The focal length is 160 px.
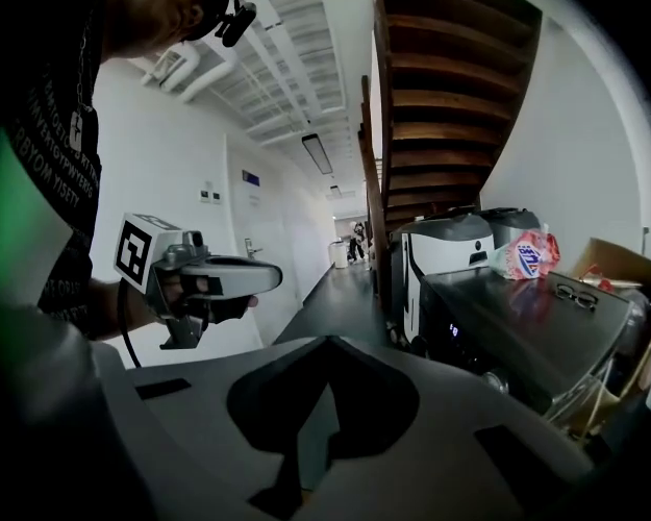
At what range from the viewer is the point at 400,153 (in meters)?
1.22

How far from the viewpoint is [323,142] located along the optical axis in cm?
221.2

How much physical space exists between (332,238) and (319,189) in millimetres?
1546

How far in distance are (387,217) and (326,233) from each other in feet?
10.41

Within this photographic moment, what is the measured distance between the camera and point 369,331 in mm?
1571

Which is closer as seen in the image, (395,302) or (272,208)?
(395,302)

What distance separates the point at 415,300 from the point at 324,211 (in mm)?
4580

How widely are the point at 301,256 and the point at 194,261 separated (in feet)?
8.41

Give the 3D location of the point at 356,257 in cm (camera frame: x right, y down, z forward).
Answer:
(97.2, -8.1, 482.4)

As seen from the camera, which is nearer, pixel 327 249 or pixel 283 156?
pixel 283 156

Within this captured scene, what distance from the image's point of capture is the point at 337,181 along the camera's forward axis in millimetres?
4114

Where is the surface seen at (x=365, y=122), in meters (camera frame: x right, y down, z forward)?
(0.414, -1.465, 1.322)

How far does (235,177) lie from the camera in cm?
125.3

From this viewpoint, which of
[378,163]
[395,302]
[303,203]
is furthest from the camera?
[303,203]

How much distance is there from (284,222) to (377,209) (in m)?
1.29

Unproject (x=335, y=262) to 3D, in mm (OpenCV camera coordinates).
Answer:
(326, 50, 4904)

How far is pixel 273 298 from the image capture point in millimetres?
1714

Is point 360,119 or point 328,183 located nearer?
point 360,119

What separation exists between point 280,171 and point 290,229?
92.2 cm

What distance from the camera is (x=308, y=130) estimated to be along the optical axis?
1.53m

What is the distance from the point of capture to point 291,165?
8.488 feet

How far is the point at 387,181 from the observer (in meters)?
1.43

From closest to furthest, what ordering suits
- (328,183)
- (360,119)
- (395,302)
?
1. (395,302)
2. (360,119)
3. (328,183)
